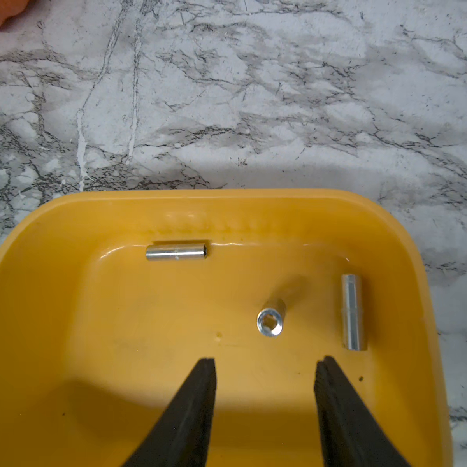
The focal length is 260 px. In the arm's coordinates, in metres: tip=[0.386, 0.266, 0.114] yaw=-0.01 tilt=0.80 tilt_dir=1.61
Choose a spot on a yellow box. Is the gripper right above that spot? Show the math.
Yellow box: at (22, 259)
Where the gripper would land: (274, 352)
Offset right in the picture ≈ -0.153 m
Offset up in the picture ≈ 0.050 m
Picture right, in the arm's axes = (cos(yaw), sin(yaw)) = (cos(-0.01), sin(-0.01)) = (1.000, -0.010)
Picture up, in the arm's axes = (-sin(yaw), cos(yaw)) = (0.010, 1.000)
Move = offset right × picture right + offset up × picture up = -0.153 × (1.000, -0.010) + 0.050 × (0.010, 1.000) = (-0.152, 0.052) m
Goal = tip + move = (0.386, 0.266) + (-0.152, 0.052) = (0.234, 0.318) m
Length of the move = √((-0.152)² + 0.052²) = 0.161 m
Lined up (within 0.02 m)? 0.161 ≥ 0.02, so no
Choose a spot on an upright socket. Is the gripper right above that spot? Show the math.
Upright socket: at (273, 318)
Where the gripper would land: (274, 352)
Offset right in the picture ≈ 0.000 m
Offset up in the picture ≈ 0.022 m
Picture right, in the arm's axes = (cos(yaw), sin(yaw)) = (cos(-0.01), sin(-0.01)) = (1.000, -0.010)
Picture up, in the arm's axes = (-sin(yaw), cos(yaw)) = (0.010, 1.000)
Move = offset right × picture right + offset up × picture up = 0.000 × (1.000, -0.010) + 0.022 × (0.010, 1.000) = (0.000, 0.022) m
Goal = tip + move = (0.386, 0.266) + (0.000, 0.022) = (0.386, 0.288) m
Length of the move = √(0.000² + 0.022²) = 0.022 m
Lined up (within 0.02 m)? 0.022 ≥ 0.02, so no
